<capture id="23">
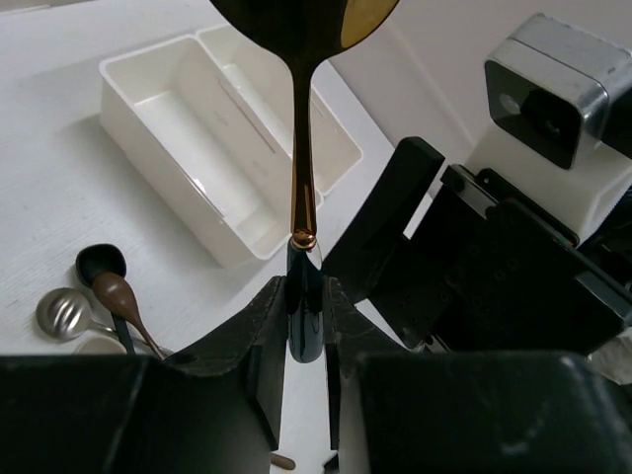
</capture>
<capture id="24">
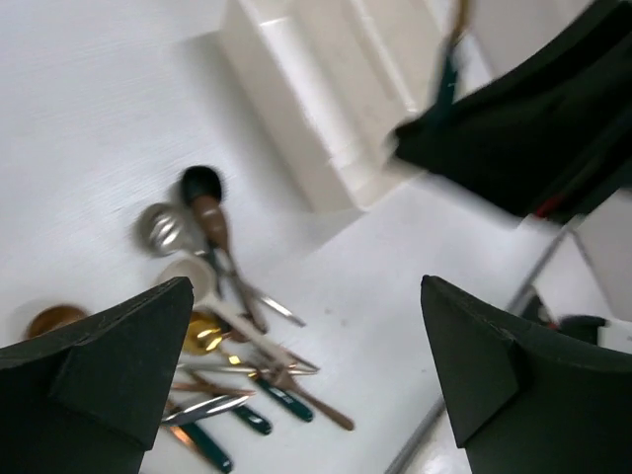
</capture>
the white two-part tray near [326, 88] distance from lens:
20.0 inches
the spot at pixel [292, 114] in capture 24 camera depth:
15.7 inches
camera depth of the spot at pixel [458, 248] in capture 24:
23.7 inches
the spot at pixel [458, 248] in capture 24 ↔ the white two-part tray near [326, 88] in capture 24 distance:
12.3 inches
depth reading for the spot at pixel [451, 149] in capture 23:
31.4 inches
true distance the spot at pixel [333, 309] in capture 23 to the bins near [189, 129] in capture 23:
19.4 inches
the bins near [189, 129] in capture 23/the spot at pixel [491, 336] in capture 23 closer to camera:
the spot at pixel [491, 336] in capture 23
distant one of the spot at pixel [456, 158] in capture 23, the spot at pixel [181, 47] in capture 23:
the spot at pixel [456, 158] in capture 23
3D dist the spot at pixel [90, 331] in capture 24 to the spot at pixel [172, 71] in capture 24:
15.4 inches
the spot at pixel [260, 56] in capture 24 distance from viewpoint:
15.2 inches
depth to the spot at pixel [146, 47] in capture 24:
15.8 inches
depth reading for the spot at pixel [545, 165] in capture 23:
6.0 inches
